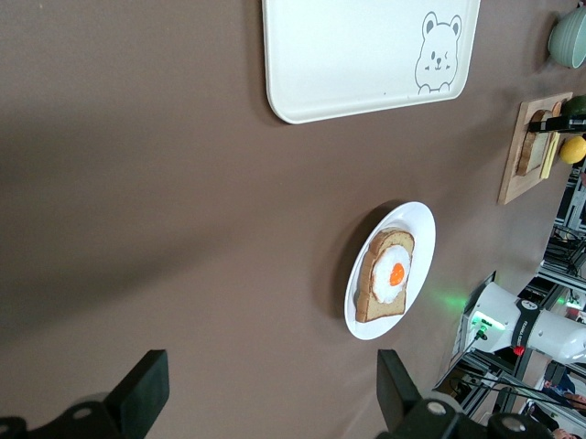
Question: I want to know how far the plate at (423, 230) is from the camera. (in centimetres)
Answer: 56.2

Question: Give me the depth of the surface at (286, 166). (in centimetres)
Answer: 36.5

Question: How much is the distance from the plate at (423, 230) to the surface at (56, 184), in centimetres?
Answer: 49.0

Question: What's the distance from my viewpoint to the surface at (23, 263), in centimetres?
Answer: 23.5

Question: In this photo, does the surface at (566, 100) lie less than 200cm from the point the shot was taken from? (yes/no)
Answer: Yes

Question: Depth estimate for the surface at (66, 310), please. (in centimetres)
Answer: 26.3

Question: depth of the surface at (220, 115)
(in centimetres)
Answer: 29.8

